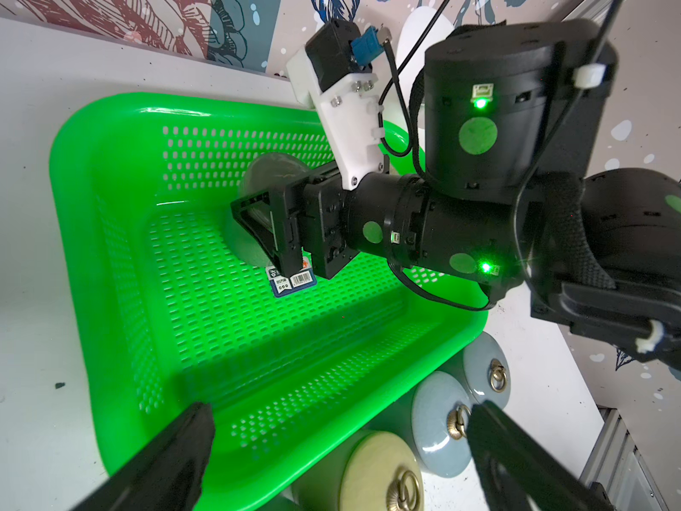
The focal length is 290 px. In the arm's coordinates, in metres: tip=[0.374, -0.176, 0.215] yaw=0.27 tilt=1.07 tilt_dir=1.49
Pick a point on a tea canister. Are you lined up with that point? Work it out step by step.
Tea canister: pixel (268, 170)
Spot straight below the gripper: (220, 415)
Error right in the image: about -0.012 m (measured in the arm's xy plane; from this camera angle, the point appears right of the landing spot)
Error up in the image: about 0.174 m
Image right, in the arm's axes = (cos(yaw), sin(yaw)) = (cos(0.27), sin(0.27)) = (0.964, 0.267)
Image up, in the arm's axes = (-sin(yaw), cos(yaw)) = (-0.267, 0.964)
Move = error right * image right + error up * image up = -0.012 * (0.964, 0.267) + 0.174 * (-0.267, 0.964) = (-0.058, 0.165) m
Goal = tip + move = (0.374, -0.176) + (-0.058, 0.165) = (0.316, -0.011) m
Length of the move = sqrt((-0.058)^2 + 0.165^2) = 0.175 m
Lined up (within 0.02 m)? 0.175 >= 0.02, so no
